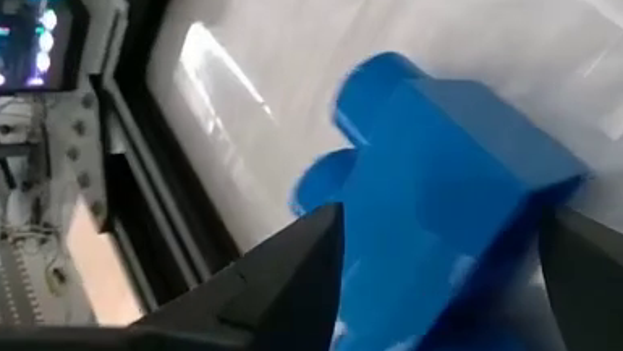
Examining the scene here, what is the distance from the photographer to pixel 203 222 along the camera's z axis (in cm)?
24.6

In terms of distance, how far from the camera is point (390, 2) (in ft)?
0.52

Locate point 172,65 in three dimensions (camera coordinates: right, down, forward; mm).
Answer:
(-67, -54, 263)

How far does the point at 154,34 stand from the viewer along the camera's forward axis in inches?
10.52

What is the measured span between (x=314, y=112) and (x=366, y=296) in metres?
0.08

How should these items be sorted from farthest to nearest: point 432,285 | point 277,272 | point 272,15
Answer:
point 272,15 > point 432,285 > point 277,272

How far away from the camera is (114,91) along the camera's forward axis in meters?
0.28

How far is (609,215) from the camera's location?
0.387ft

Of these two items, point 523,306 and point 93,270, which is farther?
point 93,270

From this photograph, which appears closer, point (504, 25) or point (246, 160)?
point (504, 25)

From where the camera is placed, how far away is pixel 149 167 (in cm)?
26.1

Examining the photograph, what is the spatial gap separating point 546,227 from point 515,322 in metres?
0.06

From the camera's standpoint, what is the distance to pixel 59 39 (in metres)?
2.74

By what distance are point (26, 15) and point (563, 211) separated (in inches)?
123.47

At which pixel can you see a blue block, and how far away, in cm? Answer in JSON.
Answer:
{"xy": [439, 215], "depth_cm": 11.7}

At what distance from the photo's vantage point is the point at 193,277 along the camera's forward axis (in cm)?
24.3

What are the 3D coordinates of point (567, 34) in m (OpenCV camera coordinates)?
(0.062, -0.034, 0.119)

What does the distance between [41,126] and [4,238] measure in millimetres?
1003
